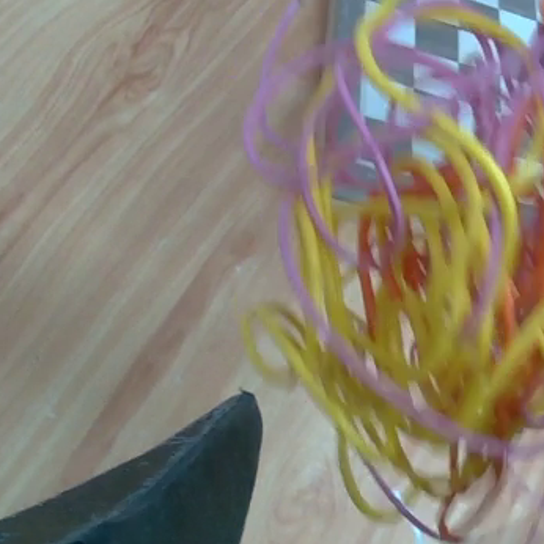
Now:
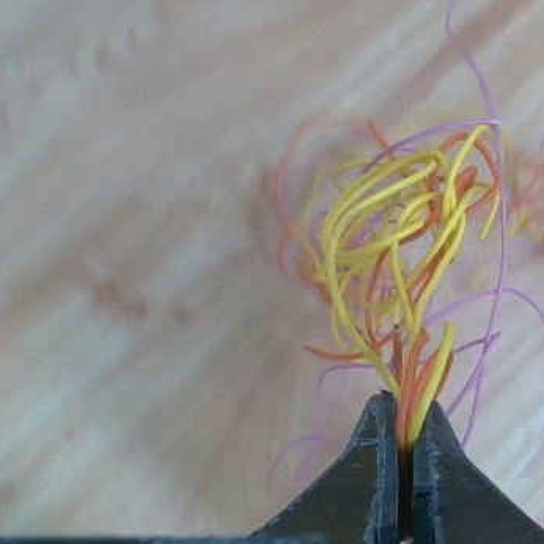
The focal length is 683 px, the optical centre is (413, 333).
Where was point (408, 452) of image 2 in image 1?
on the gripper
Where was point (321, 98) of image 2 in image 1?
out of view
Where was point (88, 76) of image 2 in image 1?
out of view
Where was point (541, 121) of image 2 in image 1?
hidden
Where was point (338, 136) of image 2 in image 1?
hidden
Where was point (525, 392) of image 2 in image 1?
out of view
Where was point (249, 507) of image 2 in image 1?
out of view
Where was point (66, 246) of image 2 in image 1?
out of view
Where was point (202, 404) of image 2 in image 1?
out of view
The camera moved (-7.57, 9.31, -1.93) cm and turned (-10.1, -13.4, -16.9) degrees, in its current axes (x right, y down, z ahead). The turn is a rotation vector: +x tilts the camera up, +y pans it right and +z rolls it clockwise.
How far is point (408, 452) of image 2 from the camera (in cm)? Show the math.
In image 1: it moves with the camera, so can't triangulate
Depth ≈ 11.4 cm
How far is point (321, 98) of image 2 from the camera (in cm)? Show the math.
In image 1: out of view, so can't triangulate
Depth ≈ 35.1 cm
